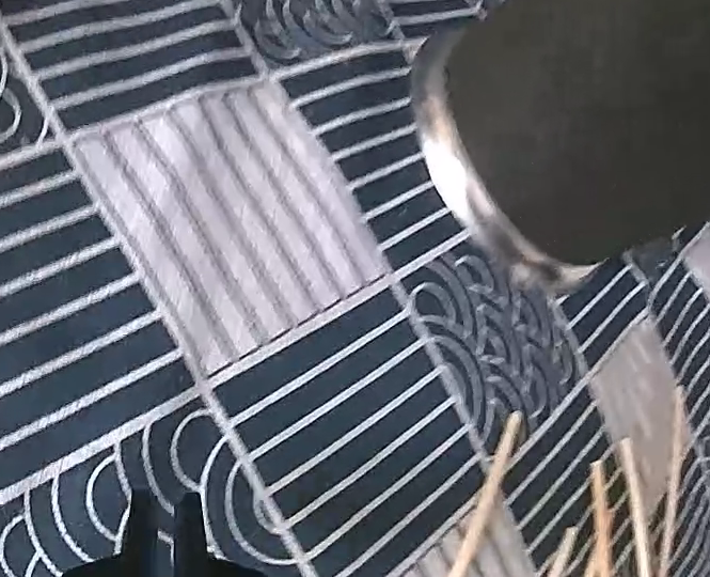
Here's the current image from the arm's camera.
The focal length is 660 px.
Question: Can you tell me whether pixel (x=145, y=514) or pixel (x=429, y=328) is closer to the camera?
Answer: Pixel (x=145, y=514)

Question: Can you tell me whether pixel (x=122, y=127) or pixel (x=618, y=391) is closer to the camera?
Answer: Pixel (x=122, y=127)

Question: Can you tell me whether pixel (x=154, y=409) or pixel (x=527, y=178) is closer to the camera?
Answer: Pixel (x=154, y=409)

